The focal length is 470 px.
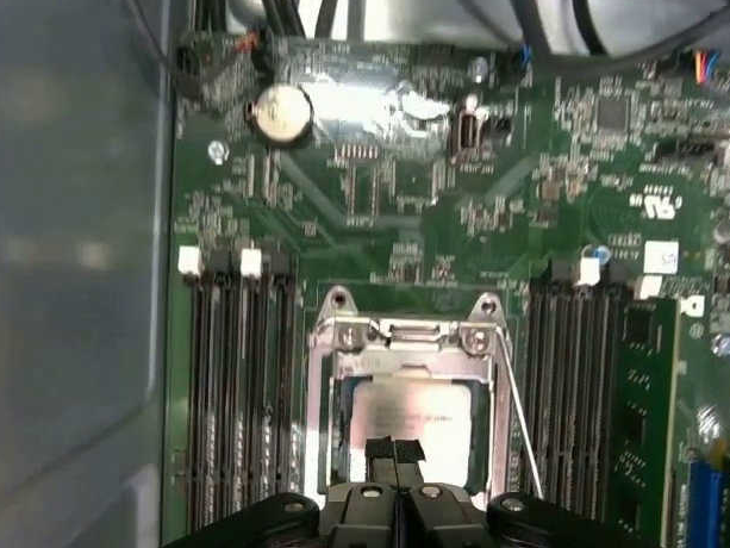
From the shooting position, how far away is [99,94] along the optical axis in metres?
0.127

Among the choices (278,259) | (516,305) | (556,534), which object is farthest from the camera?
(516,305)

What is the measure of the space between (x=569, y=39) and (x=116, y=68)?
16.9 cm

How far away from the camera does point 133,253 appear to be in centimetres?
15.2

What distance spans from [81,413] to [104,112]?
0.083 m

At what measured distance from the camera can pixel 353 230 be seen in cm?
17.7

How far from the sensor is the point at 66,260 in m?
0.116

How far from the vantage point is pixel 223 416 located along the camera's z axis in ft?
0.573

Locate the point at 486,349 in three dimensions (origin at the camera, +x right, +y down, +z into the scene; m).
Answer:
(0.045, 0.028, 0.175)

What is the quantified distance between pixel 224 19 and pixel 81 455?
0.166 m

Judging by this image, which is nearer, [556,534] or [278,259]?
[556,534]

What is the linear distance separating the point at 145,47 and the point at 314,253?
3.44 inches

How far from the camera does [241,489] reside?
0.575ft

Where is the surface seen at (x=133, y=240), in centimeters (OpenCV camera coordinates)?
(-7.5, -1.1, 15.2)

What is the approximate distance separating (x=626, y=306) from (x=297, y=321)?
121 mm

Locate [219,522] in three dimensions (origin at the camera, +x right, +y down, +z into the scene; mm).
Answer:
(-31, 52, 98)

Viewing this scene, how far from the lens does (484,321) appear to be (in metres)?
0.177

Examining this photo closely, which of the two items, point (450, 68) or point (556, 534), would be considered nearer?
point (556, 534)

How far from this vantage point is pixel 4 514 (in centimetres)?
9.8

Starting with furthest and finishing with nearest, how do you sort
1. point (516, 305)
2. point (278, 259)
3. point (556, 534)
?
point (516, 305) > point (278, 259) > point (556, 534)

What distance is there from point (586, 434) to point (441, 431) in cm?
5.8

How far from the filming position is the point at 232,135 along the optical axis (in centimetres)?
17.5
